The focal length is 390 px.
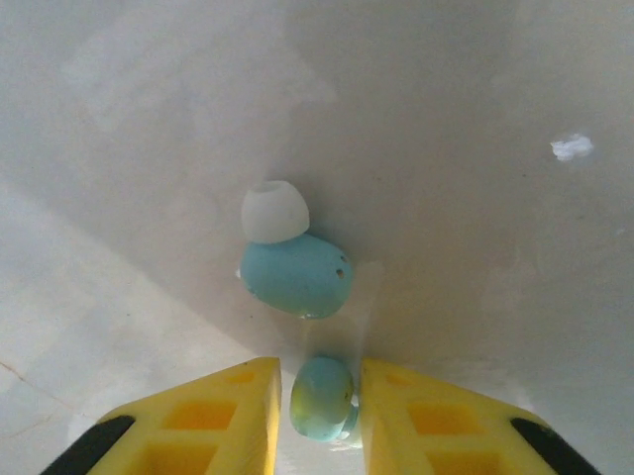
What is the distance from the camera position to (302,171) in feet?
0.235

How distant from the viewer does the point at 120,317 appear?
104 mm

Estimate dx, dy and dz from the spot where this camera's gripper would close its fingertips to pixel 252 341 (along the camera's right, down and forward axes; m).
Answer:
(-0.017, -0.007, 0.005)

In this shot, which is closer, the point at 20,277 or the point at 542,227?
the point at 542,227

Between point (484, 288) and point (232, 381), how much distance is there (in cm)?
5.4

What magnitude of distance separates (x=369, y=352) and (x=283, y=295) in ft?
0.110

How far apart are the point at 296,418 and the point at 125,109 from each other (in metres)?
0.075

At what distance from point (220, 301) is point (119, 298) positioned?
0.029 meters

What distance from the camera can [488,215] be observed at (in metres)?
0.069

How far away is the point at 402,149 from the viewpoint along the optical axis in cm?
6.6

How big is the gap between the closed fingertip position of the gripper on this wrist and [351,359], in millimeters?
8

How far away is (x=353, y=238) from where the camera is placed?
7.7cm

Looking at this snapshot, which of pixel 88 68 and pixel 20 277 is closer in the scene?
pixel 88 68

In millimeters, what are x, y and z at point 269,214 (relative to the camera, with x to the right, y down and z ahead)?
(-8, -4, 69)

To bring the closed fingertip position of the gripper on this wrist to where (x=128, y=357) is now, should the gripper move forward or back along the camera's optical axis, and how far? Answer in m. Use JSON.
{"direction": "forward", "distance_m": 0.019}

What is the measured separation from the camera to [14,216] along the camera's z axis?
0.092 m

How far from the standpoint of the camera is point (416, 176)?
6.8 centimetres

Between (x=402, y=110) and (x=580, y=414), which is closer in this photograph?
(x=402, y=110)

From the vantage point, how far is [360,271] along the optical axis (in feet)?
0.265

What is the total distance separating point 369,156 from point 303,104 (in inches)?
0.56

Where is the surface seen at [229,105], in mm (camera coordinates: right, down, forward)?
(-15, -23, 68)

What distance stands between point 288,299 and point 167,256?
0.035 metres

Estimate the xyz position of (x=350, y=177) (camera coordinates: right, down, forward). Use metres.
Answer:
(0.006, -0.011, 0.071)

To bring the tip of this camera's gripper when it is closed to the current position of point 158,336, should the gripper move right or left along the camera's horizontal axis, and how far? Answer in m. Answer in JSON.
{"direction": "left", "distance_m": 0.044}

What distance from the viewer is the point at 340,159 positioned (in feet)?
0.227
